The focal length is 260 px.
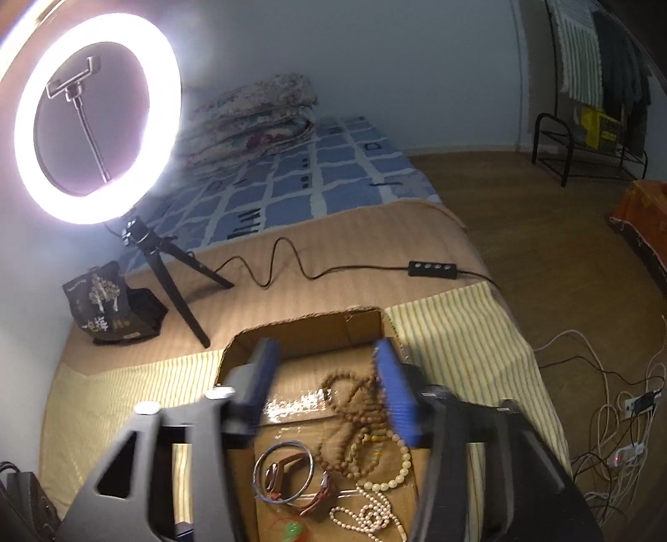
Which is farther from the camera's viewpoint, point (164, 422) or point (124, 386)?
point (124, 386)

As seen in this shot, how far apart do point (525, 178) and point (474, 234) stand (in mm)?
721

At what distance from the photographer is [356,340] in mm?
275

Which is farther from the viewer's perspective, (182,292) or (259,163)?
(259,163)

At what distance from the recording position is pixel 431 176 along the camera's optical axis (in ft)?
3.945

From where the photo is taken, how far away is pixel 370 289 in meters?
0.347

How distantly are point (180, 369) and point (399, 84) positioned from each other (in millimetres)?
1588

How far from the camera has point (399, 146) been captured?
54.72 inches

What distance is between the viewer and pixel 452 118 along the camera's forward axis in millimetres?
1237

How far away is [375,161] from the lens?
2.275 feet

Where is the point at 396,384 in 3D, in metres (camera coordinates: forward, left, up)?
(0.088, -0.025, -0.040)

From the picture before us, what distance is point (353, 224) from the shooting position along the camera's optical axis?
1.496ft

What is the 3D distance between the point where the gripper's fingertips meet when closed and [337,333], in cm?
13.9

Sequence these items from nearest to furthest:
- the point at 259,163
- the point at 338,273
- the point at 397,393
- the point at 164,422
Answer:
the point at 164,422 → the point at 397,393 → the point at 338,273 → the point at 259,163

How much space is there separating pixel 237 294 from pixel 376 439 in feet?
0.996

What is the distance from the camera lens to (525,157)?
1226 mm

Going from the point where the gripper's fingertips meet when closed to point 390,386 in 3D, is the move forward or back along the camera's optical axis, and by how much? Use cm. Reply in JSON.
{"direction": "back", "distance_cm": 3.9}

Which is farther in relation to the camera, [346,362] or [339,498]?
[346,362]

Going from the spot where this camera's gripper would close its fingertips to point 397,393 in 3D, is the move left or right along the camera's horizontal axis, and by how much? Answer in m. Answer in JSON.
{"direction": "right", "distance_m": 0.024}

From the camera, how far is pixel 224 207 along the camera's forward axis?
68.7 cm

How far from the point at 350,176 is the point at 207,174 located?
26.96 inches

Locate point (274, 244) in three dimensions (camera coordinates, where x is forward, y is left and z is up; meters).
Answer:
(0.470, 0.101, 0.063)

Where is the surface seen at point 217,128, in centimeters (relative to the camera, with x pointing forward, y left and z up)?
(83.6, 44.2, 59.7)

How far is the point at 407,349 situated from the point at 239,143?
0.990m

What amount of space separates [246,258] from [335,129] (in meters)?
0.897

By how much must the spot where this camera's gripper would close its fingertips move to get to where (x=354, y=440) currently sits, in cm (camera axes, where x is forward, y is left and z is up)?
(7.9, -2.4, -11.8)

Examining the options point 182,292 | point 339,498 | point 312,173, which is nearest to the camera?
point 339,498
